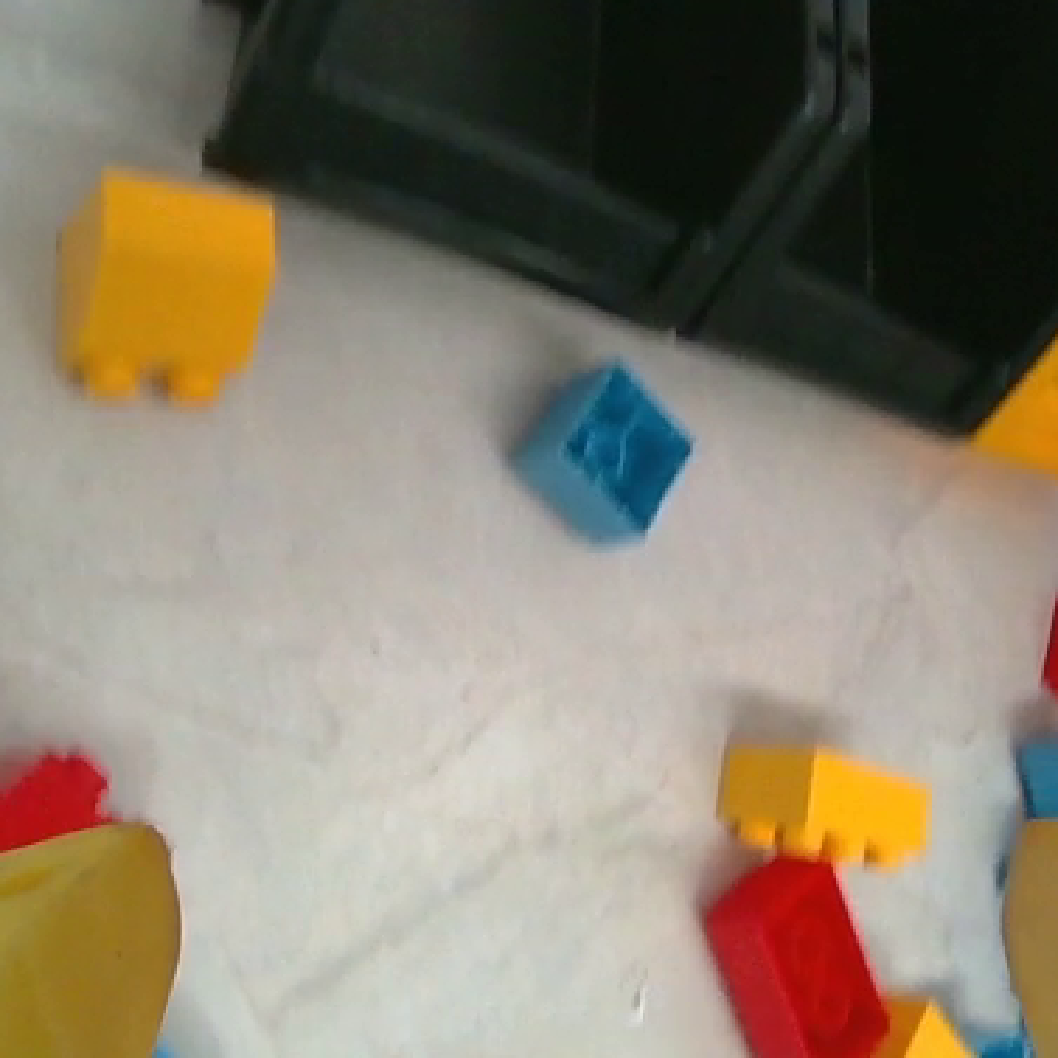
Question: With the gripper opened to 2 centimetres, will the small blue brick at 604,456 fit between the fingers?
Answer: Nope

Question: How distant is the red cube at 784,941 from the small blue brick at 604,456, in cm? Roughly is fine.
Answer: 13 centimetres

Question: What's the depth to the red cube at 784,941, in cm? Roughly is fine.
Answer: 27 centimetres

